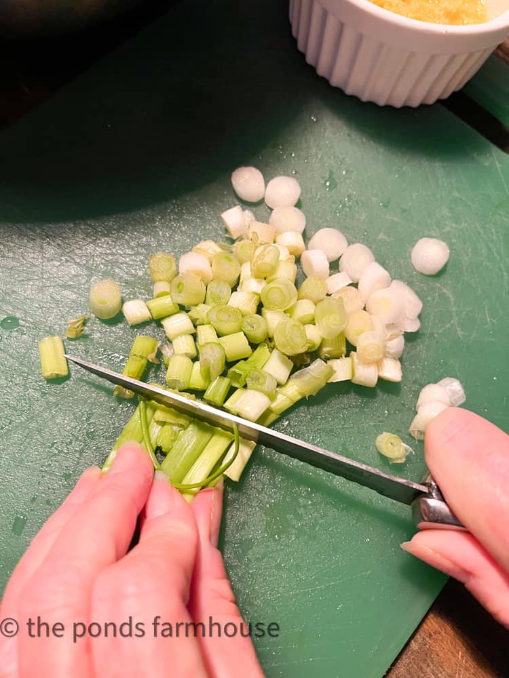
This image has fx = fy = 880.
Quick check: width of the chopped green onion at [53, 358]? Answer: 0.8 cm
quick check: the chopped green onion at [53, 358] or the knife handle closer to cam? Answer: the knife handle
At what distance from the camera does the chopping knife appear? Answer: 28.4 cm
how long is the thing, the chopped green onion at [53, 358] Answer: 1.4 cm
